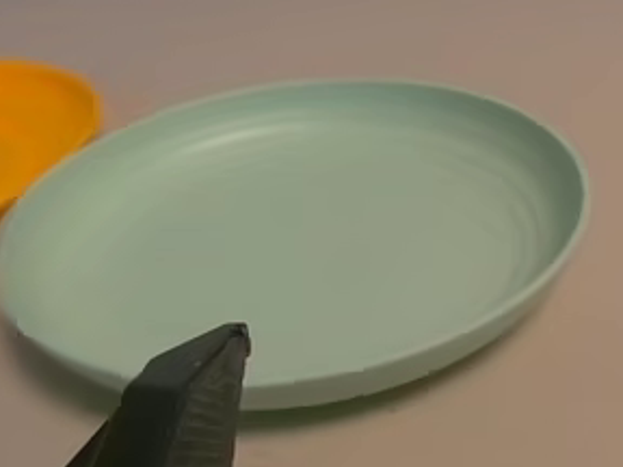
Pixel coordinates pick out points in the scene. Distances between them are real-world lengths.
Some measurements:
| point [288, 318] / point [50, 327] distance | 6.9 centimeters |
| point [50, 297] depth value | 27.1 centimeters |
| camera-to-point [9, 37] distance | 50.3 centimeters |
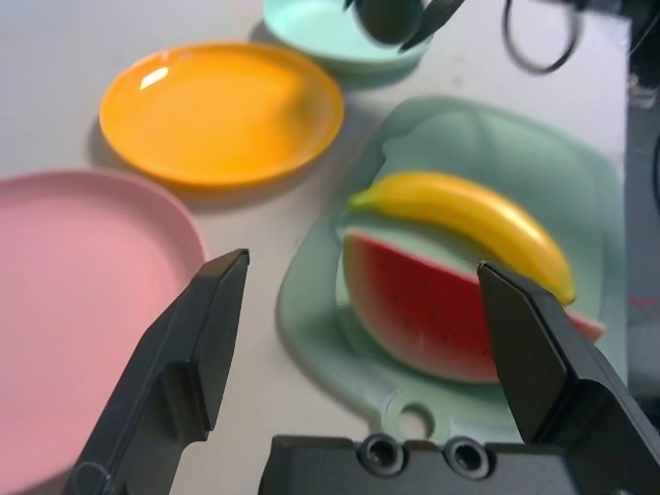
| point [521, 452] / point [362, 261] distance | 14.6 centimeters |
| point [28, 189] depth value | 27.0 centimeters |
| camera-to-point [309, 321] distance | 24.8 centimeters |
